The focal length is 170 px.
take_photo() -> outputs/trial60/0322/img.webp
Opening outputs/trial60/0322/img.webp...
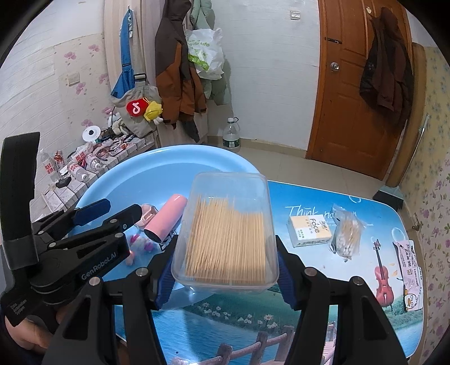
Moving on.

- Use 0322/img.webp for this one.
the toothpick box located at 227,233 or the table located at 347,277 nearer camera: The toothpick box.
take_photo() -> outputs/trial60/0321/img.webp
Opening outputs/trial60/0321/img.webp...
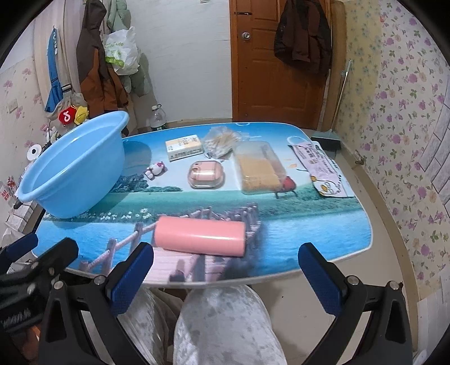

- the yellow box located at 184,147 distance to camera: 282 millimeters.
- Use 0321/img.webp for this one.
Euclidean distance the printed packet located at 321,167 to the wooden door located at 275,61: 1415 millimeters.
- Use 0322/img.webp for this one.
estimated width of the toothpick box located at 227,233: 61 millimeters.
